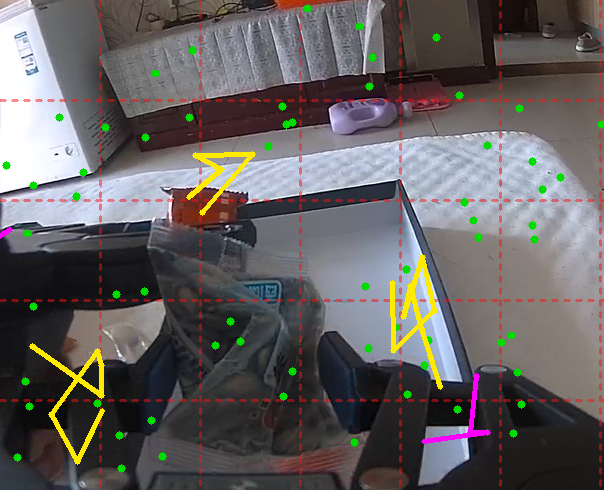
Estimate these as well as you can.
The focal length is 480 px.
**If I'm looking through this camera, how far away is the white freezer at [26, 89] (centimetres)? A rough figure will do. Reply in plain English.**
Roughly 175 centimeters.

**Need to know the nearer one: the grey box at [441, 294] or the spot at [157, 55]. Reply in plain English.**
The grey box at [441, 294] is in front.

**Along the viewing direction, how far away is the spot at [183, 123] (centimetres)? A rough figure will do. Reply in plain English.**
About 205 centimeters.

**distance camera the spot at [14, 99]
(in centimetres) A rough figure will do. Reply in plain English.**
About 177 centimeters.

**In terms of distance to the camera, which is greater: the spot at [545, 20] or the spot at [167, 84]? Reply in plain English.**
The farther one is the spot at [545, 20].

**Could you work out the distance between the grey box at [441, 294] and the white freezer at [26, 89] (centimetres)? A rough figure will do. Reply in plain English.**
I get 208 centimeters.

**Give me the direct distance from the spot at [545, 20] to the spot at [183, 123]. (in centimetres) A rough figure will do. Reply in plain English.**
roughly 280 centimeters

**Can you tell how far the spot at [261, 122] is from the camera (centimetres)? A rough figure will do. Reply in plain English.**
It's about 202 centimeters away.

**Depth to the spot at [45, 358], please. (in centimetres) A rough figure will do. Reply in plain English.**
Estimated at 16 centimeters.

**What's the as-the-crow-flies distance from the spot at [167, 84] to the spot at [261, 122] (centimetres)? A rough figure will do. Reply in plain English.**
45 centimeters or so.

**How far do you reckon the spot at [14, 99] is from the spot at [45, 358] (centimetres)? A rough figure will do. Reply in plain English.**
I get 211 centimeters.

